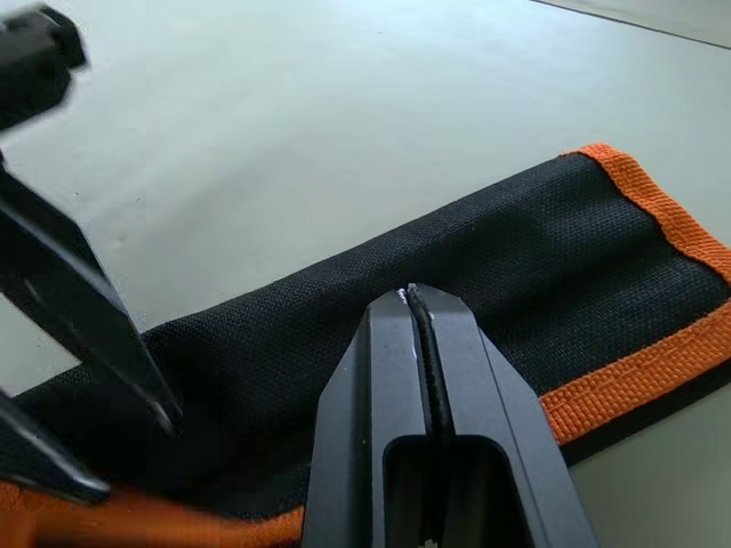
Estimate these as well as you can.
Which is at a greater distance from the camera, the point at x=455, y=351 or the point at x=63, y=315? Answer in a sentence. The more distant is the point at x=63, y=315.
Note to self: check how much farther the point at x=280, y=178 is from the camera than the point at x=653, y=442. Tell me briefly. Approximately 2.7 inches.
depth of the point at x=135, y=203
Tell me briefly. Estimated at 6.3 inches.
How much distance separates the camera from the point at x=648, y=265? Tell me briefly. Looks like 4.2 inches.
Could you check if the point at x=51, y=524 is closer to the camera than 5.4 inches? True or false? True
